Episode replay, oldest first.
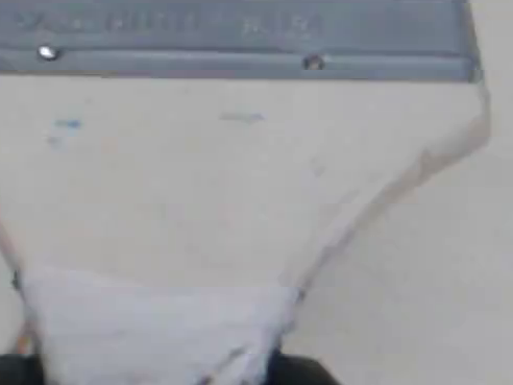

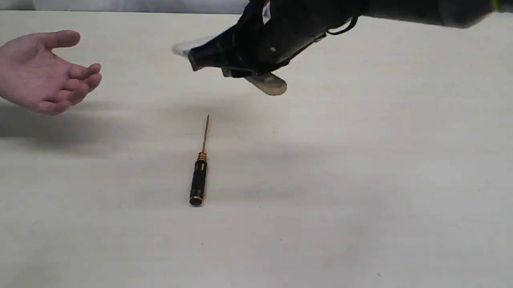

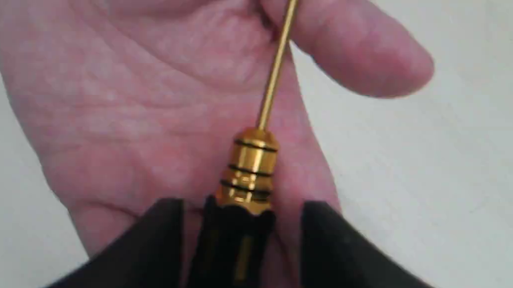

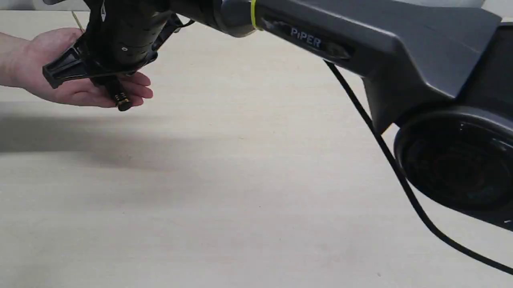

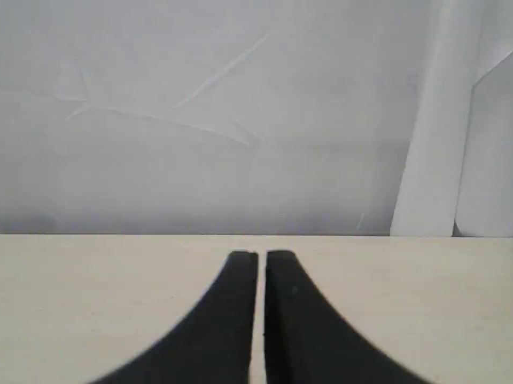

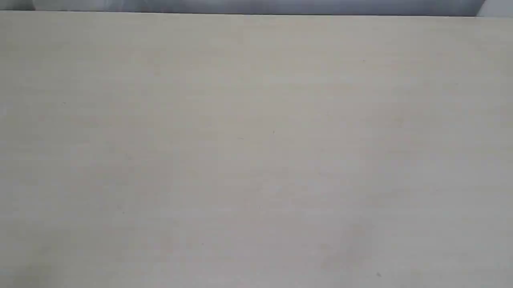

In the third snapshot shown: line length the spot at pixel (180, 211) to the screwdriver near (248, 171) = 2 cm
